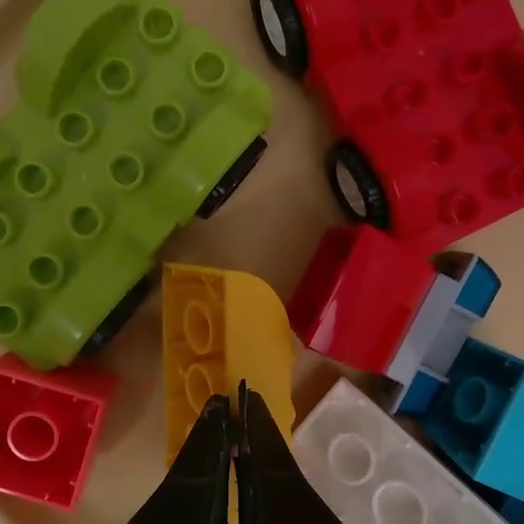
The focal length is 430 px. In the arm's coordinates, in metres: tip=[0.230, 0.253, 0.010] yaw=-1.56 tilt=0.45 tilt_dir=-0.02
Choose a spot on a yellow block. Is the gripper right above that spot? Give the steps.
Yellow block: pixel (254, 330)
Going straight down, the gripper lands at: (228, 393)
Offset right in the image ≈ 0.005 m
Offset up in the image ≈ 0.019 m
Image right, in the arm's axes = (cos(yaw), sin(yaw)) = (cos(-1.56), sin(-1.56)) = (0.011, -1.000)
Image up, in the arm's axes = (-sin(yaw), cos(yaw)) = (1.000, 0.011)
Move = offset right × image right + offset up × image up = 0.005 × (0.011, -1.000) + 0.019 × (1.000, 0.011) = (0.019, -0.005) m
Goal = tip + move = (0.230, 0.253) + (0.019, -0.005) = (0.249, 0.248) m
Distance to move = √(0.019² + (-0.005)²) = 0.01965 m
Lined up (within 0.02 m)? 0.01965 < 0.02, so yes
